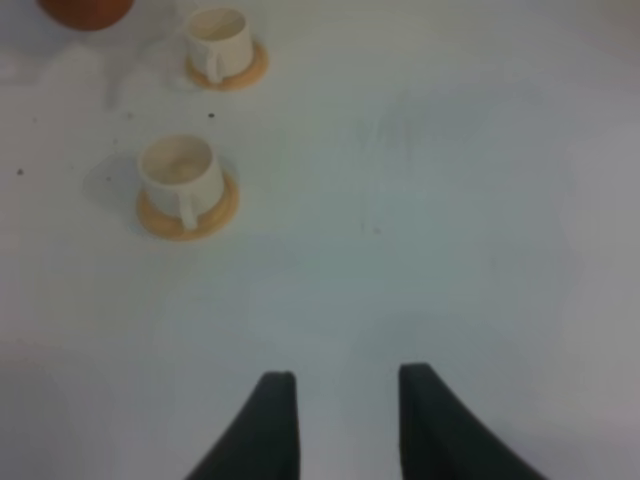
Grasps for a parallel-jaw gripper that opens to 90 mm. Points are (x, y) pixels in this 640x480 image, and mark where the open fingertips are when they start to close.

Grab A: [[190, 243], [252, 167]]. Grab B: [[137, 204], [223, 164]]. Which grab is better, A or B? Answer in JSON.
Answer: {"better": "B", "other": "slips"}

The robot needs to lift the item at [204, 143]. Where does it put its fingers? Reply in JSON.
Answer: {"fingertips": [[132, 197], [234, 173]]}

